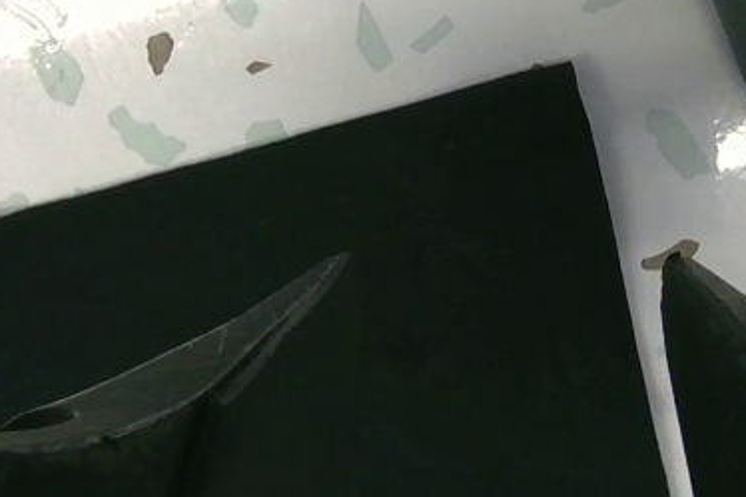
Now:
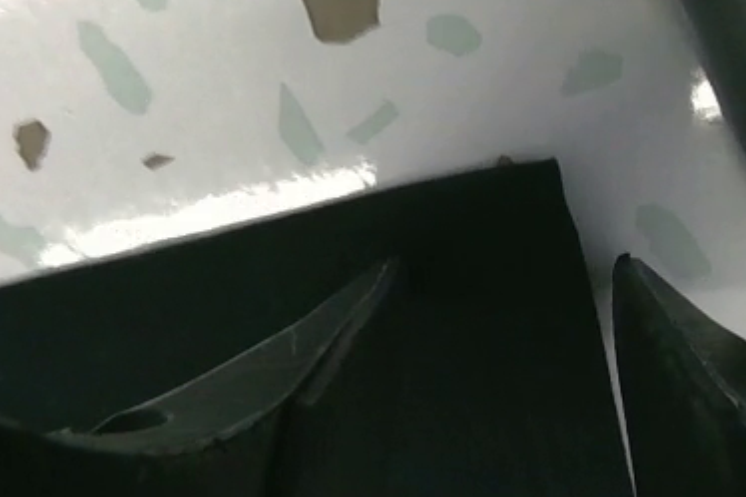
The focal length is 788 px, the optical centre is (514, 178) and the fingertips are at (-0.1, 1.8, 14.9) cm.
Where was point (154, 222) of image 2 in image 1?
[252, 119]
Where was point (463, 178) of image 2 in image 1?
[503, 81]
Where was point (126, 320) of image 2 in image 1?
[220, 209]
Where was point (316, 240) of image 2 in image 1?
[381, 137]
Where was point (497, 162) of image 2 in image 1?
[530, 68]
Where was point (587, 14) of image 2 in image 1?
out of view
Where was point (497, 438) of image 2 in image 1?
[526, 322]
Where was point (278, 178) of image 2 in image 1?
[353, 82]
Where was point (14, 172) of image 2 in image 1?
[144, 76]
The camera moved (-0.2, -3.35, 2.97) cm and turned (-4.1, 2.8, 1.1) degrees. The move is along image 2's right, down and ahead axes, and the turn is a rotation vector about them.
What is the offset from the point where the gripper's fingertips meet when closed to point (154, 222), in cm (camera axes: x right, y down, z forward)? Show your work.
Match in image 1: (252, 119)
Lens distortion: small
With the camera's turn undone = (252, 119) rotated by (4.1, -2.8, -1.1) degrees = (205, 66)
Shift in y = 66 − 222 = -156 px
Pixels from centre = 66 − 178 = -112 px
Depth = (focal length × move down − pixels from centre × move ahead) ÷ shift = (788 × (-3.35) − (-112) × 2.97) ÷ (-156) = (-2639.8 − (-332.64)) ÷ (-156) = -2307.16 ÷ (-156) = 14.8 cm
Right of the camera = (x − centre x) × depth ÷ focal length = (154 − 514) × 14.8 ÷ 788 = -6.8 cm
Down from the camera = (y − centre y) × depth ÷ focal length = (222 − 178) × 14.8 ÷ 788 = 0.8 cm
From the fingertips = (right, down, depth) − fingertips = (-6.8, 0.8, 14.8) − (-0.1, 1.8, 14.9) = (-6.7, -1.0, -0.1) cm
Between the fingers? no
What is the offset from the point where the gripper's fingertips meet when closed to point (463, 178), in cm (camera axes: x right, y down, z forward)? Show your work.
Match in image 1: (503, 81)
Lens distortion: small
With the camera's turn undone = (503, 81) rotated by (4.1, -2.8, -1.1) degrees = (462, 23)
Shift in y = 23 − 178 = -155 px
Pixels from centre = 23 − 178 = -155 px
Depth = (focal length × move down − pixels from centre × move ahead) ÷ shift = (788 × (-3.35) − (-155) × 2.97) ÷ (-155) = (-2639.8 − (-460.35)) ÷ (-155) = -2179.45 ÷ (-155) = 14.1 cm
Right of the camera = (x − centre x) × depth ÷ focal length = (463 − 514) × 14.1 ÷ 788 = -0.9 cm
Down from the camera = (y − centre y) × depth ÷ focal length = (178 − 178) × 14.1 ÷ 788 = 0.0 cm
From the fingertips = (right, down, depth) − fingertips = (-0.9, 0.0, 14.1) − (-0.1, 1.8, 14.9) = (-0.8, -1.8, -0.8) cm
Between the fingers? maybe
